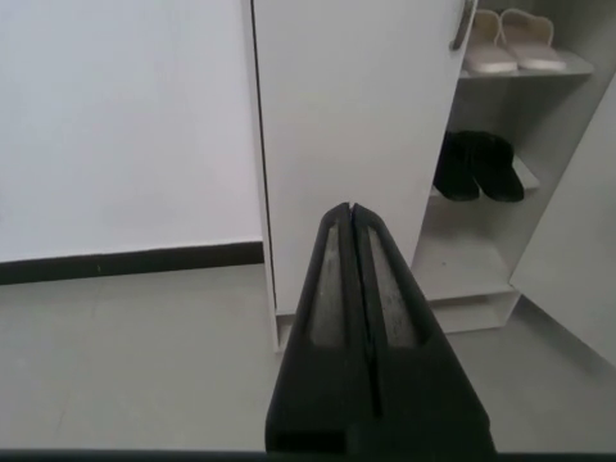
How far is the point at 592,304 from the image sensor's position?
0.66 m

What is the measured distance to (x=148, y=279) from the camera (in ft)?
3.07

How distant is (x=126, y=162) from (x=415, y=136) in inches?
20.74

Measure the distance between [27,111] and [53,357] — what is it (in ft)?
1.49

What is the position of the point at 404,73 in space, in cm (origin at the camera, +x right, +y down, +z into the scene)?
(10.6, -17.2, 46.1)

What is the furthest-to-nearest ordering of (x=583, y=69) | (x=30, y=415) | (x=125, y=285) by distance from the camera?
(x=125, y=285) > (x=30, y=415) > (x=583, y=69)

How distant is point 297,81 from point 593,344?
64.2cm

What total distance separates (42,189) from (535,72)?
0.83 metres

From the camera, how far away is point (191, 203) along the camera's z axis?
85.3 cm

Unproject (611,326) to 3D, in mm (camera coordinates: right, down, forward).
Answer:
(478, 151, 646)

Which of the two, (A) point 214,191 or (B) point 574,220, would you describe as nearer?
(B) point 574,220

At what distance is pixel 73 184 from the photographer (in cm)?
78.6

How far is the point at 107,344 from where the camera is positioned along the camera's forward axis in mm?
831

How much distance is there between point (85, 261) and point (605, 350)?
994 millimetres

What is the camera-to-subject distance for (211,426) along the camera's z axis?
72.7cm

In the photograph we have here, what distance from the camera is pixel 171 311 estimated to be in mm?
882

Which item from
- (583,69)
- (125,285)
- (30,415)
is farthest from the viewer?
(125,285)

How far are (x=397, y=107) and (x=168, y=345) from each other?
63.0 cm

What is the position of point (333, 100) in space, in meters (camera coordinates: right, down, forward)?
(0.027, -0.142, 0.463)

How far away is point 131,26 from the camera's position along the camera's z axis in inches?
24.62

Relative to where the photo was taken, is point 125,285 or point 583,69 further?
point 125,285

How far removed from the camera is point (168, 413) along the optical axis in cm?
74.0
